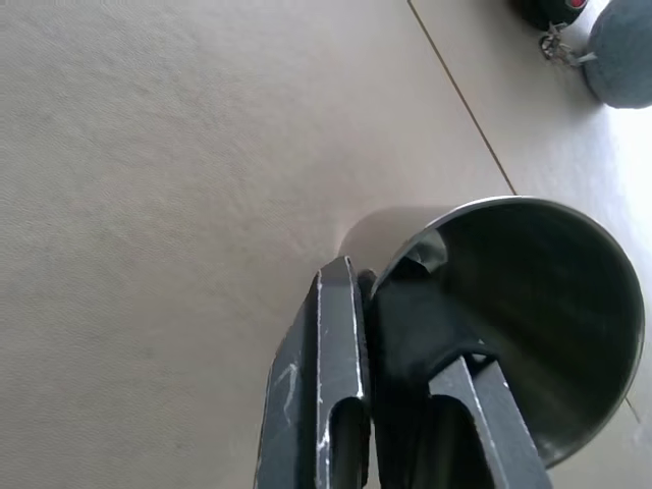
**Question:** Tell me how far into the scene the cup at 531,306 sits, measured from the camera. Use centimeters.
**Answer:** Approximately 10.7 cm.

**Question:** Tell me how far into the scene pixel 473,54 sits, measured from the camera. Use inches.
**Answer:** Somewhere near 9.0 in.

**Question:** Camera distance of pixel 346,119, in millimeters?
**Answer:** It's roughly 171 mm from the lens.

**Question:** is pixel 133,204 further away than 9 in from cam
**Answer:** no

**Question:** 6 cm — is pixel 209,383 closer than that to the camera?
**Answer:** no

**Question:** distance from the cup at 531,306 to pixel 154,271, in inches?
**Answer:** It comes to 4.2 in.

